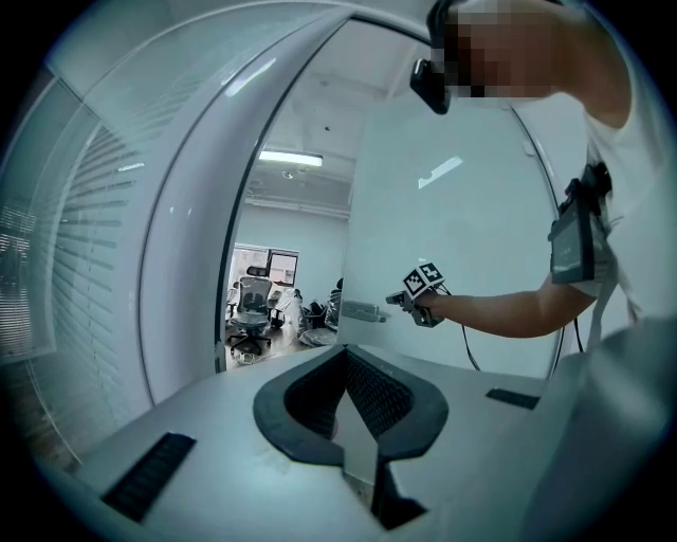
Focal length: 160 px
Less than 100 centimetres from the camera: is that where the spot at pixel 414,178 is? Answer yes or no. Yes.
Estimate how far from the lens the spot at pixel 319,151 is. I need it in centimetres. Roughly is fine. 256 centimetres.
Work out how far the spot at pixel 281,200 is from the camera's viewpoint. I need it in centimetres. Roughly is fine. 378 centimetres.
What depth does the camera see the spot at pixel 345,133 at (centimetres)? Roughly is fine. 212 centimetres.
